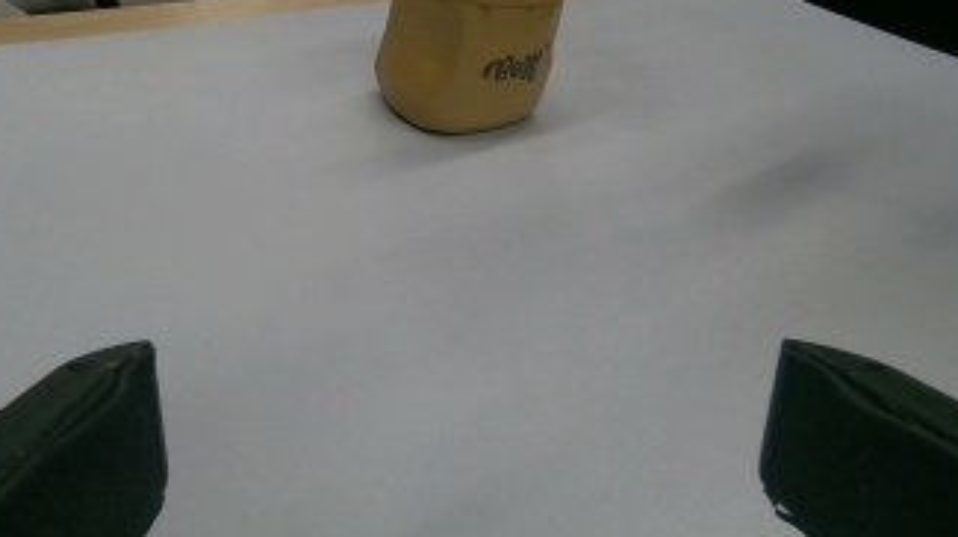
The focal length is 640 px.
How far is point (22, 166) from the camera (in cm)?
24.9
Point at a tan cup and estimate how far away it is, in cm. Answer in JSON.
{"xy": [461, 66], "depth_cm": 28.0}
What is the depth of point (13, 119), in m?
0.273
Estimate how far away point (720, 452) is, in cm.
18.5
